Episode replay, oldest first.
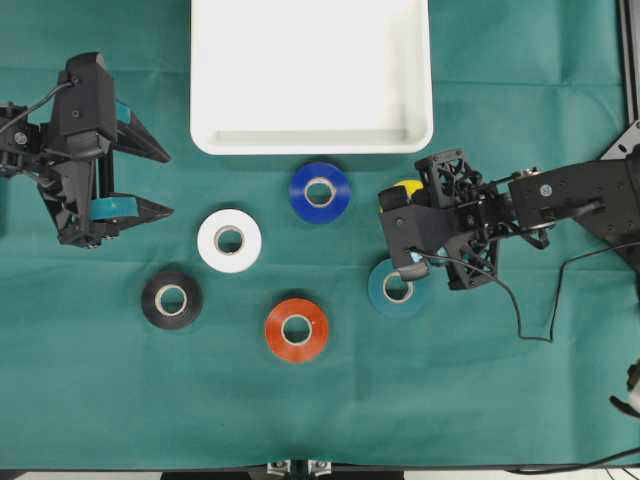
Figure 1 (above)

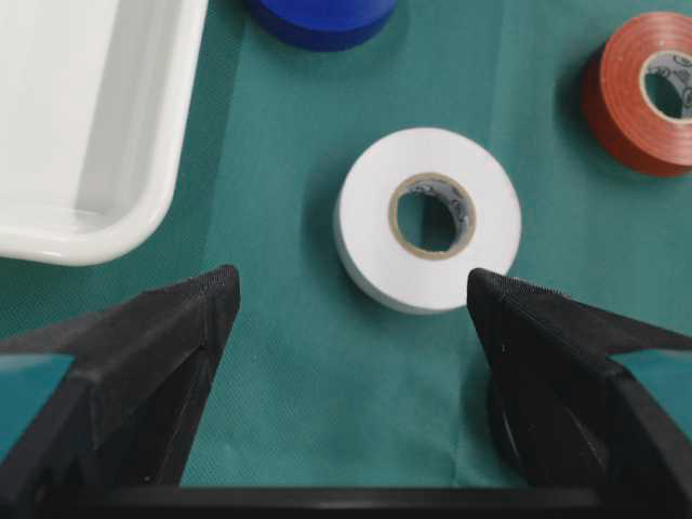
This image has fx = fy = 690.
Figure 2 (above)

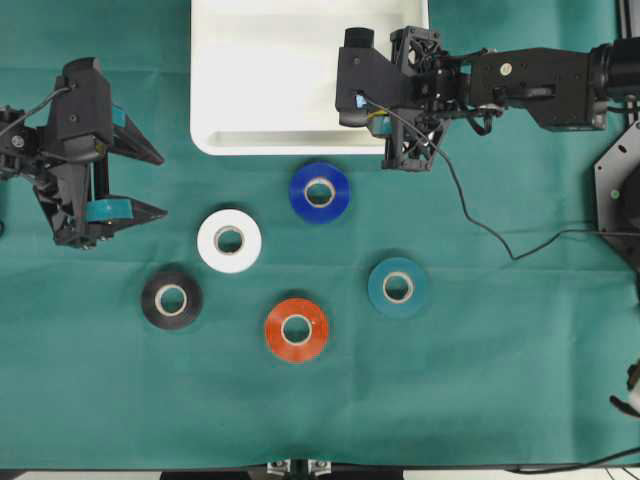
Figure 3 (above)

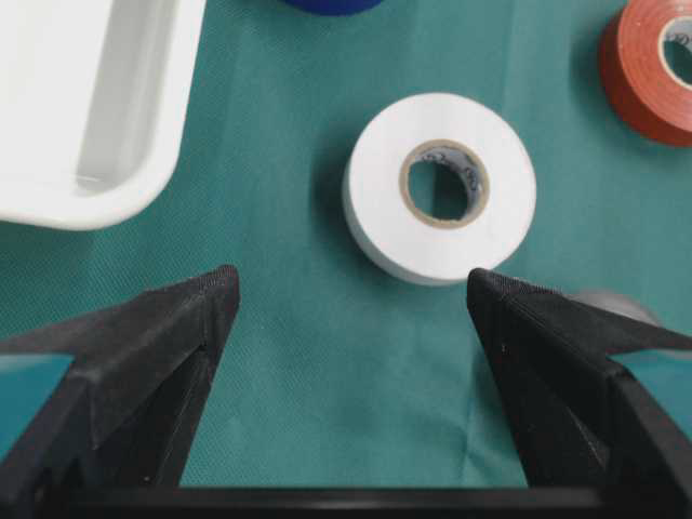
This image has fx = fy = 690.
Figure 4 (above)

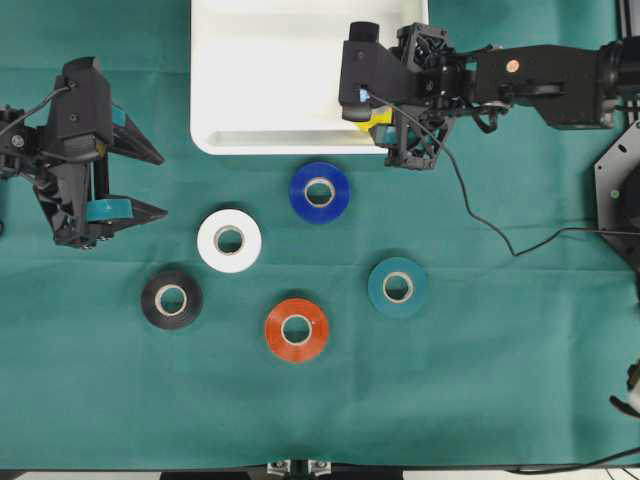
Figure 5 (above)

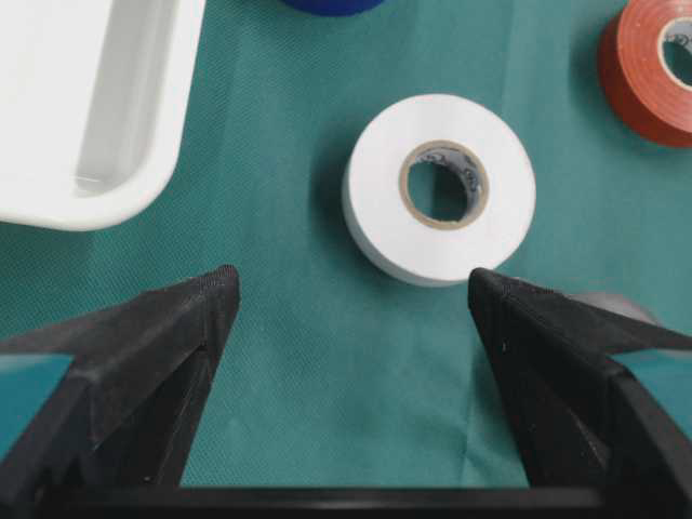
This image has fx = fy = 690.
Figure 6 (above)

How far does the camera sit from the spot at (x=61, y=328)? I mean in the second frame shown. about 5 in
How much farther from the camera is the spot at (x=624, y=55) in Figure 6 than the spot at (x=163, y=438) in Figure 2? 6 in
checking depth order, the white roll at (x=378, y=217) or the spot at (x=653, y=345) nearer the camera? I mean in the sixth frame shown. the spot at (x=653, y=345)
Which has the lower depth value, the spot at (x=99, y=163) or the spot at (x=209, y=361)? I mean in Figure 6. the spot at (x=209, y=361)
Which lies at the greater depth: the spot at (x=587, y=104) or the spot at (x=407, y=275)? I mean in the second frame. the spot at (x=587, y=104)
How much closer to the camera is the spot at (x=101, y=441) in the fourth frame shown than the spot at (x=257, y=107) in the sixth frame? 7 in
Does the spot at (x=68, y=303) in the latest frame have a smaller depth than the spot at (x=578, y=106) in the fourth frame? yes
